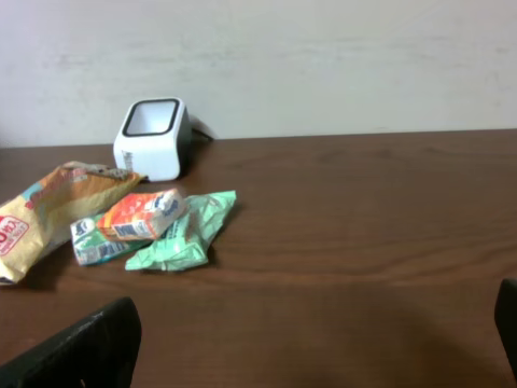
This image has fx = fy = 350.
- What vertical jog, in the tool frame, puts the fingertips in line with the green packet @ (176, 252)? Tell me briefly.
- It's 115 millimetres down.
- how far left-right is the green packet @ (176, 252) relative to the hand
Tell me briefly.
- Maybe 124 millimetres left.
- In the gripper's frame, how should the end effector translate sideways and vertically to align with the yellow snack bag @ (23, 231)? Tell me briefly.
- You'd move 268 millimetres left and 96 millimetres down.
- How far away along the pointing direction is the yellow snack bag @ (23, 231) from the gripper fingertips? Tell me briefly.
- 206 millimetres more.
